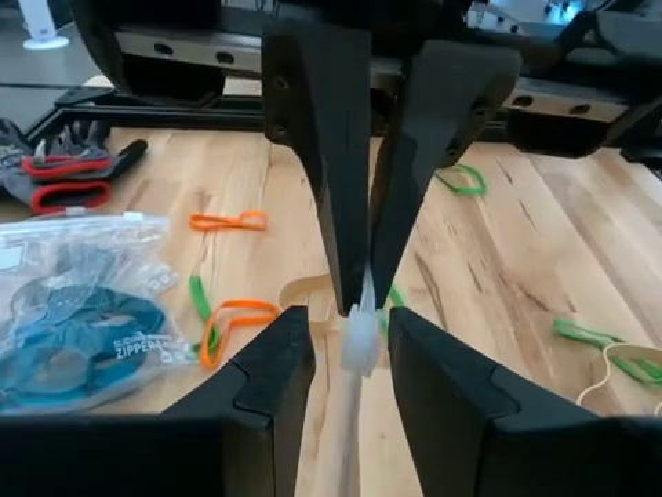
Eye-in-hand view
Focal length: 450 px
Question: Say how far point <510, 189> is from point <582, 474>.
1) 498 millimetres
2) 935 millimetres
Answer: 1

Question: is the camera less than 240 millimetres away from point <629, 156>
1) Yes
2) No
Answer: 2

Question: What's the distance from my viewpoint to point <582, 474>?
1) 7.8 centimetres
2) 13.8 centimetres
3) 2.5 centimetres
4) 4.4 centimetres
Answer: 4

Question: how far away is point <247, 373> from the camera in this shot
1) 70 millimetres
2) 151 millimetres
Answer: 1

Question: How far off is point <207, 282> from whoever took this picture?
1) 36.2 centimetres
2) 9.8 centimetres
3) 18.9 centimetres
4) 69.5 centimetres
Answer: 1

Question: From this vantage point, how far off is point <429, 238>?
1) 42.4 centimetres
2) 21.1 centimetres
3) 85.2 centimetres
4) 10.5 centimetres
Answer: 1

